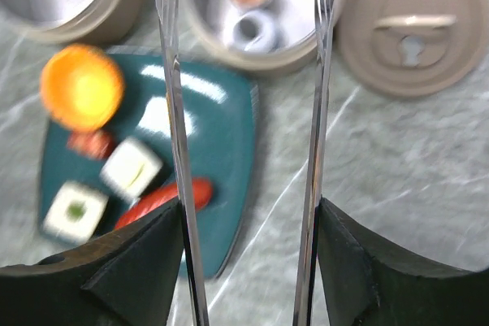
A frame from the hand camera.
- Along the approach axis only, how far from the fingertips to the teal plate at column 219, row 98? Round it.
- The fingertips would come level with the teal plate after a forward move of 13 cm.
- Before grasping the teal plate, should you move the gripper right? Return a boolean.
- false
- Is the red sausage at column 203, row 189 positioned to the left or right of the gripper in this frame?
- Horizontally, the red sausage at column 203, row 189 is offset from the gripper to the left.
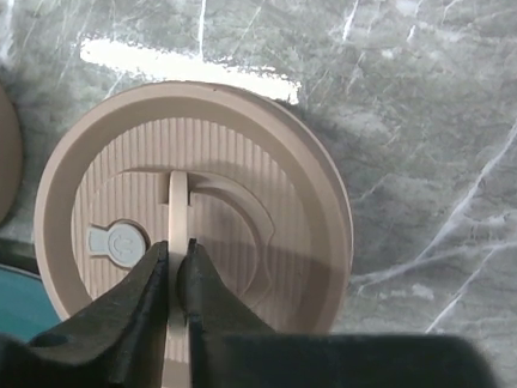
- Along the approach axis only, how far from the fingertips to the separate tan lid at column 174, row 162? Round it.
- The fingertips would come level with the separate tan lid at column 174, row 162 after a forward move of 3 cm.
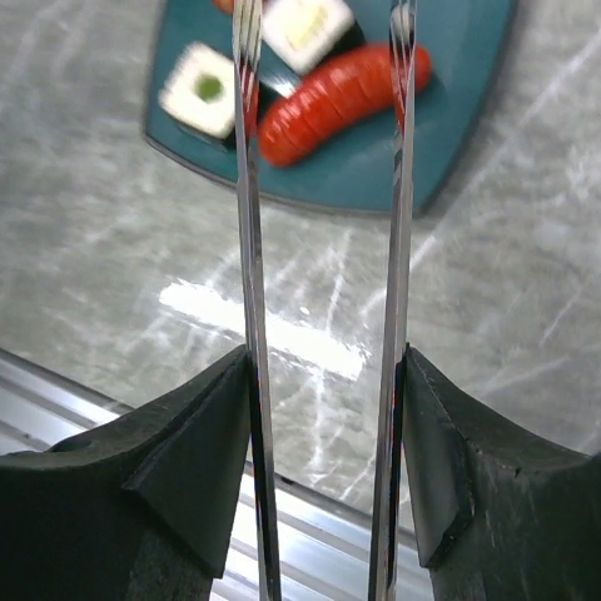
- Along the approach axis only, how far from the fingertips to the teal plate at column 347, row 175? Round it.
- The fingertips would come level with the teal plate after a forward move of 13 cm.
